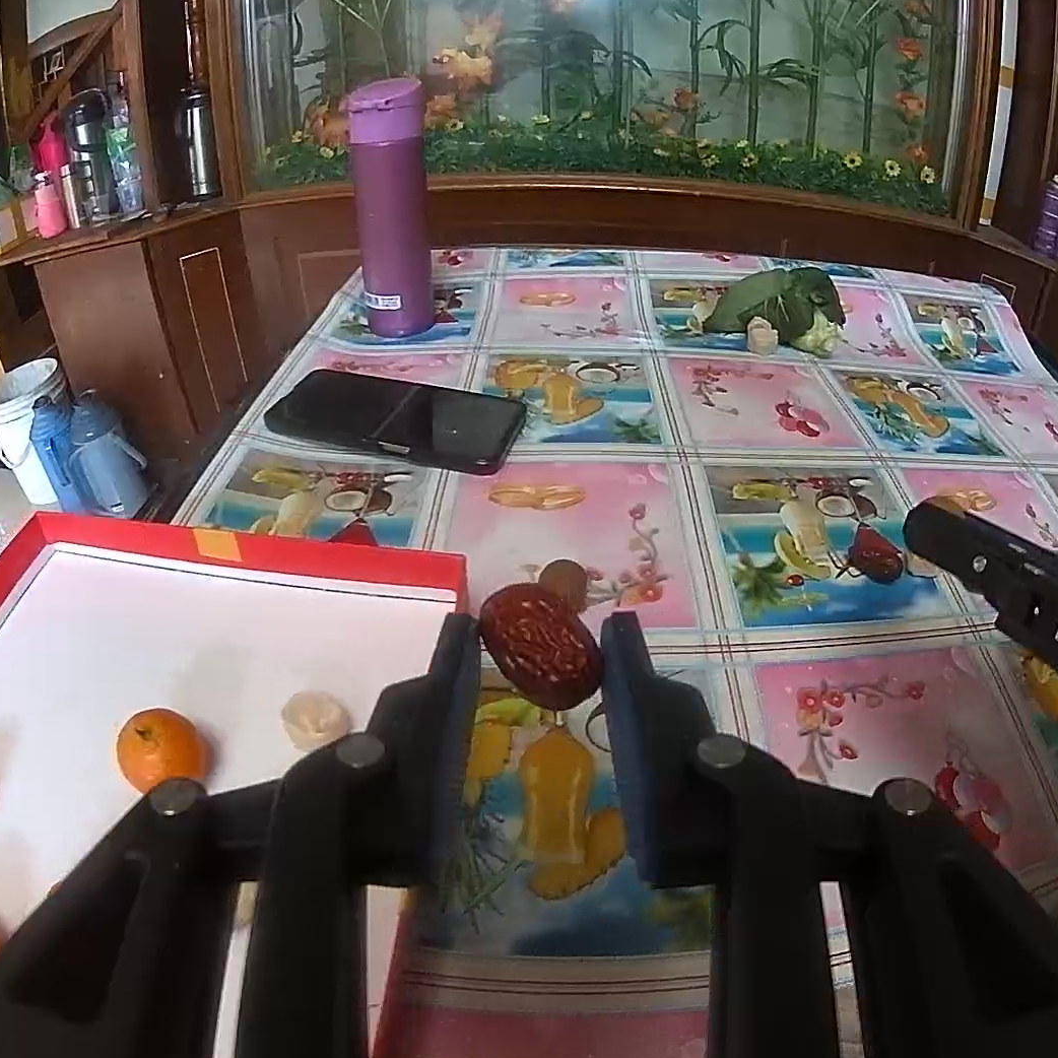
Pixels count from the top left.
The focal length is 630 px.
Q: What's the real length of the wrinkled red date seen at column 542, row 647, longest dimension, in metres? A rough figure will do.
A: 0.03 m
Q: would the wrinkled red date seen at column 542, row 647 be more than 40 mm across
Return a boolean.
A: false
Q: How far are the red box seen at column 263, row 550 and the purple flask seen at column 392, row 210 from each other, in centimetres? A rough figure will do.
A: 32 cm
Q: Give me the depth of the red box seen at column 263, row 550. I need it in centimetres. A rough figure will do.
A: 27 cm
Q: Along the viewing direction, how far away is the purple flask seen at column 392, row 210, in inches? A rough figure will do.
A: 19 in
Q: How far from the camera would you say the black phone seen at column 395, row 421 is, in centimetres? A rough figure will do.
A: 39 cm
